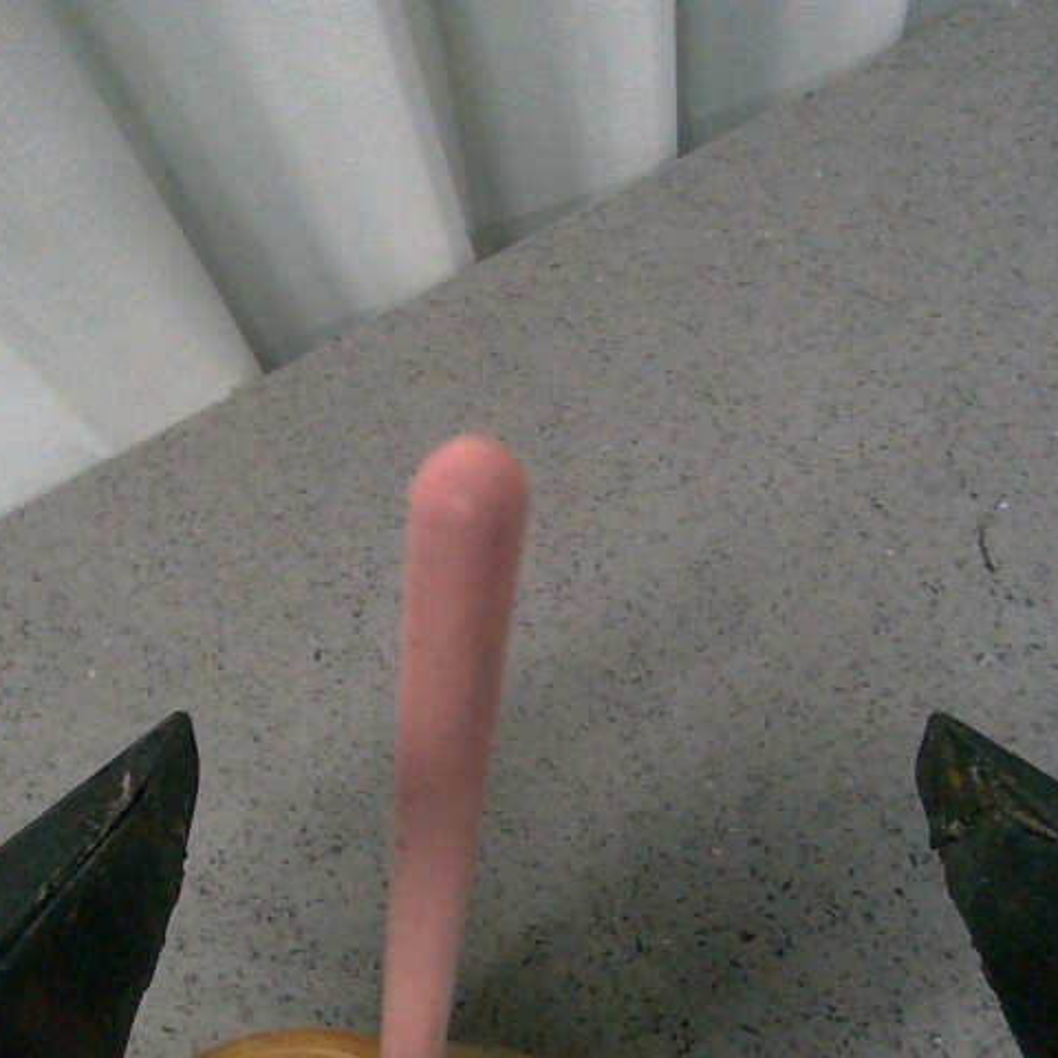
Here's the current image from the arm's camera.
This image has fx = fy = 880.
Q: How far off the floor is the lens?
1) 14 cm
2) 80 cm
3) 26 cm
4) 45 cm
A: 3)
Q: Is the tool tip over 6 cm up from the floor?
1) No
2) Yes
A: 2)
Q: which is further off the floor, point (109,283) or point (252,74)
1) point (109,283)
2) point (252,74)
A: 2)
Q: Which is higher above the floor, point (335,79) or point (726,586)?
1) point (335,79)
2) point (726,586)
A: 1)
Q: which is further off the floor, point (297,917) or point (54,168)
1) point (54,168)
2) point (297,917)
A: 1)
